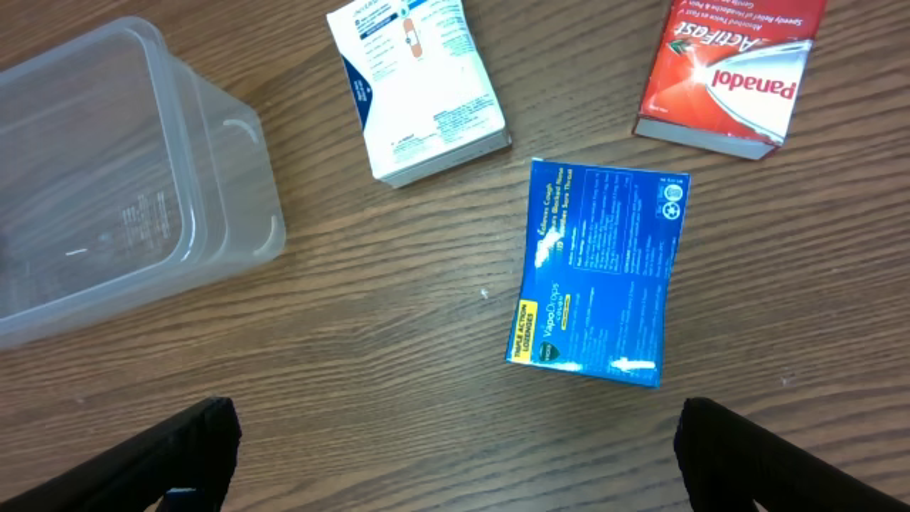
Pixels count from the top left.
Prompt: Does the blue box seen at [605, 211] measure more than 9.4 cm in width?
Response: no

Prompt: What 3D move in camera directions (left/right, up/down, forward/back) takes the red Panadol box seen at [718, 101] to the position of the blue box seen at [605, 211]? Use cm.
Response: left by 5.5 cm, down by 5.5 cm, forward by 0.8 cm

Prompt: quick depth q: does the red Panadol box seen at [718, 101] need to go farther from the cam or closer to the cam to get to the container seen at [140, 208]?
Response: farther

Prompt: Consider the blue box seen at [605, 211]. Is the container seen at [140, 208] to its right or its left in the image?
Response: left

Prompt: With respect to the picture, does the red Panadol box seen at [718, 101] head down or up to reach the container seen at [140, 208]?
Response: down

